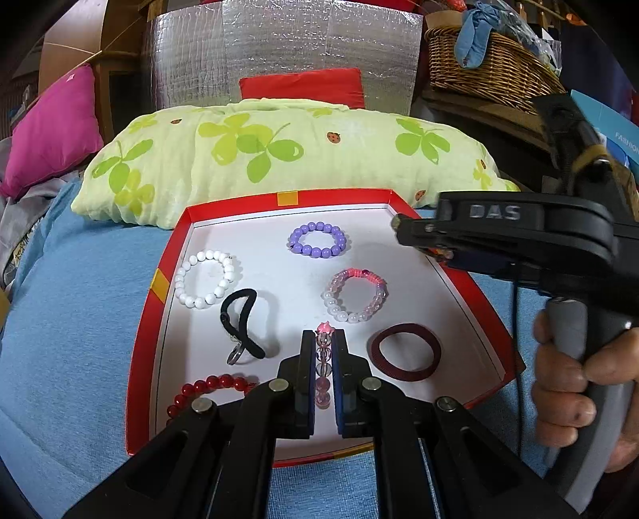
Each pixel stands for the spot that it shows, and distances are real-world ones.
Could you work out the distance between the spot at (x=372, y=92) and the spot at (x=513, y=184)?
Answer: 59.2 centimetres
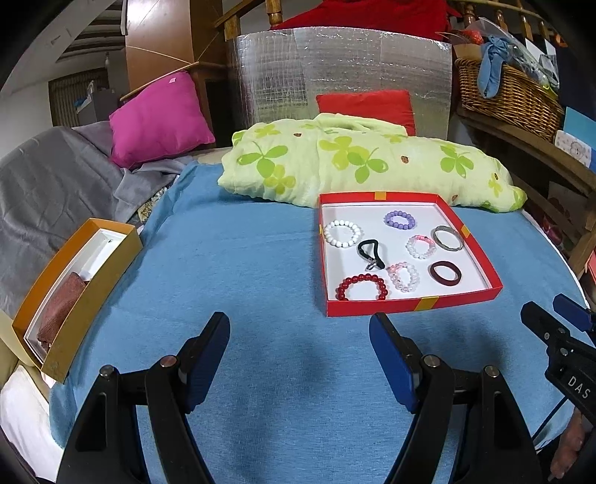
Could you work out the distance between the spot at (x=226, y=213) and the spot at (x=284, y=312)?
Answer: 30.2 centimetres
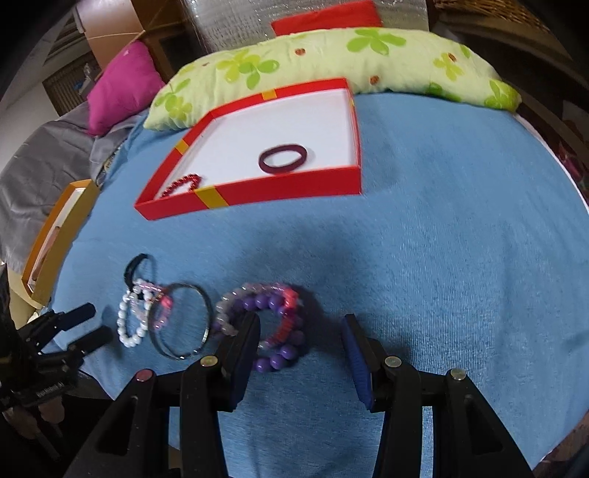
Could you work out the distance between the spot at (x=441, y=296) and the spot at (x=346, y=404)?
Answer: 8.8 centimetres
